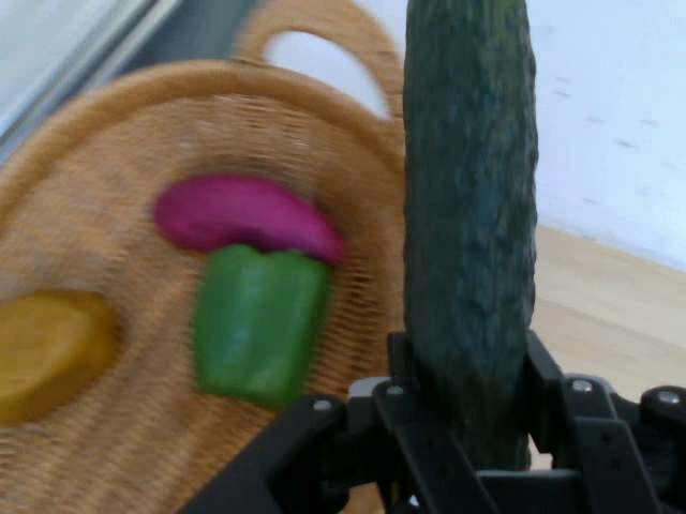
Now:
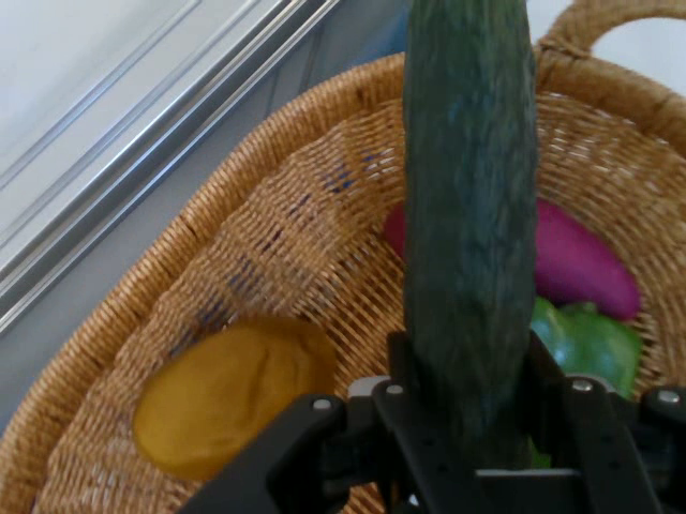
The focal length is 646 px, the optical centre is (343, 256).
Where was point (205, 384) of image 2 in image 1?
out of view
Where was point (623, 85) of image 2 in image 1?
[298, 85]
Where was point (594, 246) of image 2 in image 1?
[301, 208]
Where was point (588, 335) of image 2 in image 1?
[280, 268]
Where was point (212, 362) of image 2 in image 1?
out of view
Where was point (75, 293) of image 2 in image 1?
out of view
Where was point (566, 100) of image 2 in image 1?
[269, 101]
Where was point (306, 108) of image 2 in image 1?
[63, 121]
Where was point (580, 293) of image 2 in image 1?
[289, 241]
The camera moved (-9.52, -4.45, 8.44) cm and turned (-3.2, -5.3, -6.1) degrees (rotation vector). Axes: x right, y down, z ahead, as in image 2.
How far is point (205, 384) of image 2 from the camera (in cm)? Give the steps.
In image 1: out of view, so can't triangulate
Depth by eye ≈ 26.2 cm
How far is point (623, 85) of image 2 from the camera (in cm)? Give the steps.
In image 1: (298, 85)
Lens distortion: small
Without the rotation = (298, 85) rotated by (3.2, 5.3, 6.1) degrees = (378, 45)
Parallax in x = 378 - 623 = -245 px
Pixels from centre = 378 - 343 = 35 px
Depth = (focal length * move right - pixels from centre * move ahead) / parallax = (646 * (-9.52) - 35 * 8.44) / (-245) = (-6149.92 - 295.4) / (-245) = -6445.32 / (-245) = 26.3 cm
